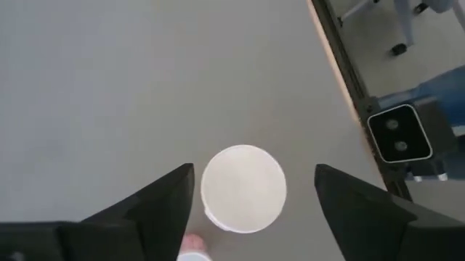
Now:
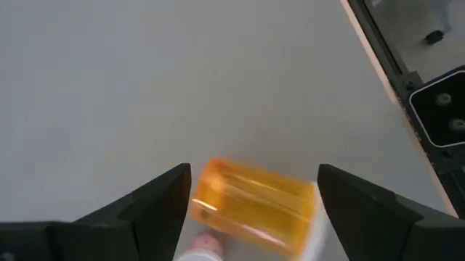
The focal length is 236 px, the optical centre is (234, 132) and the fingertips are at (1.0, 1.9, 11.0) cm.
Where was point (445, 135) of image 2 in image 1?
[392, 153]
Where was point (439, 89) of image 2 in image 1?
[390, 116]
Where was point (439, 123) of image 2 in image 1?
[388, 143]
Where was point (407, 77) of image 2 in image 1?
[367, 101]
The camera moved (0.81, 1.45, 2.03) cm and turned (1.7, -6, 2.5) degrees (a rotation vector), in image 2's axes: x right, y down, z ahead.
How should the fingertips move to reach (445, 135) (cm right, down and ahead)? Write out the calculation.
Same point in image 1: (392, 153)
Lens distortion: small
With the camera's turn undone = (392, 153) rotated by (-1.7, 6, -2.5) degrees = (432, 154)
Disparity in y = 154 - 135 = 19 px
Pixels from centre = 154 - 132 = 22 px
Depth = (focal length * move down - pixels from centre * move ahead) / disparity = (236 * 1.45 - 22 * 2.03) / 19 = (342.2 - 44.66) / 19 = 297.54 / 19 = 15.7 cm
Right of the camera ≈ 14.2 cm
Down from the camera ≈ 0.2 cm
Offset = (right, down, depth) - fingertips = (14.2, 0.2, 15.7) - (1.0, 1.9, 11.0) = (13.2, -1.7, 4.7) cm
Would closing now pinch that exact spot? no
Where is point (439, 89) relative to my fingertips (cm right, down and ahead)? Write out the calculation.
Same point in image 1: (390, 116)
Lens distortion: small
With the camera's turn undone = (390, 116) rotated by (-1.7, 6, -2.5) degrees = (427, 114)
Disparity in y = 114 - 89 = 25 px
Pixels from centre = 114 - 132 = -18 px
Depth = (focal length * move down - pixels from centre * move ahead) / disparity = (236 * 1.45 - (-18) * 2.03) / 25 = (342.2 - (-36.54)) / 25 = 378.74 / 25 = 15.1 cm
Right of the camera ≈ 13.3 cm
Down from the camera ≈ -2.8 cm
Offset = (right, down, depth) - fingertips = (13.3, -2.8, 15.1) - (1.0, 1.9, 11.0) = (12.3, -4.7, 4.1) cm
Would closing now pinch that exact spot? no
